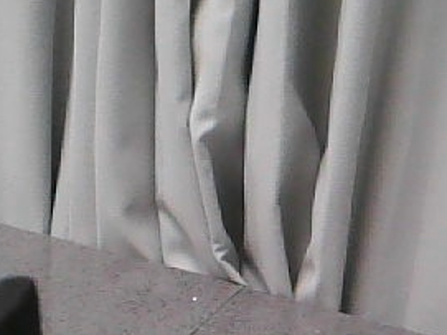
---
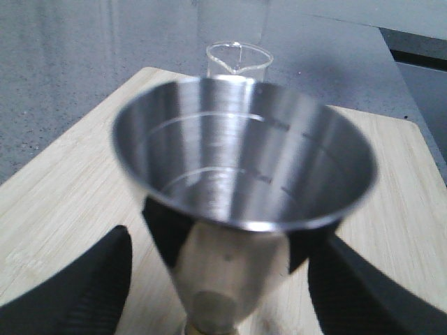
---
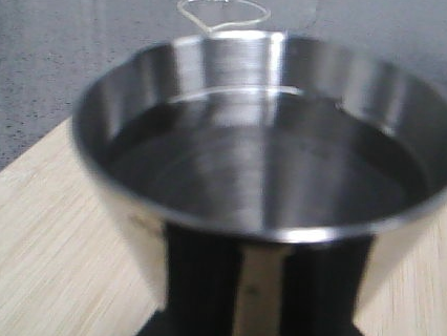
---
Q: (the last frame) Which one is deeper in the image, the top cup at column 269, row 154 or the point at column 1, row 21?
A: the point at column 1, row 21
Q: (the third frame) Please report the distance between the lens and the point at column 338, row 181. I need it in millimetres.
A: approx. 93 mm
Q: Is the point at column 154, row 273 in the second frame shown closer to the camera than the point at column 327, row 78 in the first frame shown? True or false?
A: true
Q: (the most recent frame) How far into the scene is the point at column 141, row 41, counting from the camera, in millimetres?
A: approx. 447 mm
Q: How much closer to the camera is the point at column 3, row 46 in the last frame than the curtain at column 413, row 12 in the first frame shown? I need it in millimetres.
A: 216 mm
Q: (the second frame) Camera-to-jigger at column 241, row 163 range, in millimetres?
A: approx. 101 mm
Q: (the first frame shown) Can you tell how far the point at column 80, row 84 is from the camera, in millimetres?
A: approx. 733 mm
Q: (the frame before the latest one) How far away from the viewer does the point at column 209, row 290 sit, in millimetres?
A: approx. 72 mm
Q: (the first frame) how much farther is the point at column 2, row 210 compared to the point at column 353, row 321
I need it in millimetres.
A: approx. 141 mm
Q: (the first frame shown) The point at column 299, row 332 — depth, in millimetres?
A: approx. 635 mm
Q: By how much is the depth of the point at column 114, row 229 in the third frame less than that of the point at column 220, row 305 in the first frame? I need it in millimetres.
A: 449 mm
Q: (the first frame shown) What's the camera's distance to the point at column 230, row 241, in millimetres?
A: approx. 709 mm
